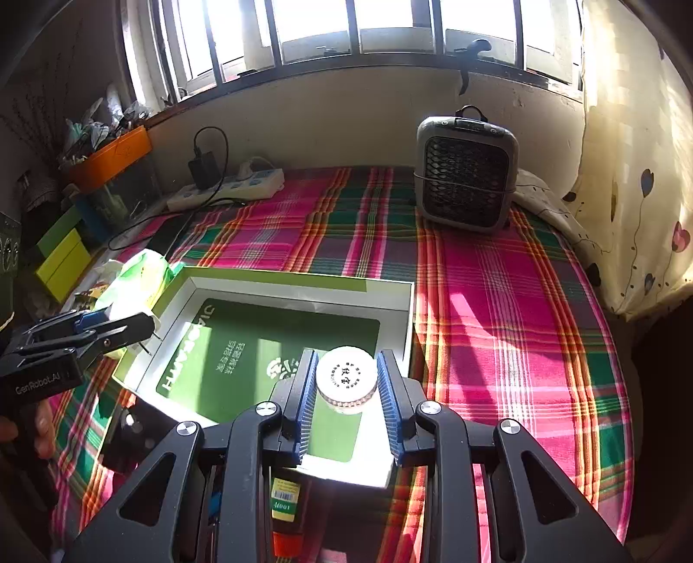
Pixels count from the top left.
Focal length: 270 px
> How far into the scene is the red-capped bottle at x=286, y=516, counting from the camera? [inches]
4.1 inches
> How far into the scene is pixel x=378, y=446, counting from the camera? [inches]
6.1 inches
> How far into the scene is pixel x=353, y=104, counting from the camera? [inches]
14.8 inches
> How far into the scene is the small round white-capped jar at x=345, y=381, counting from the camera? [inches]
4.2 inches
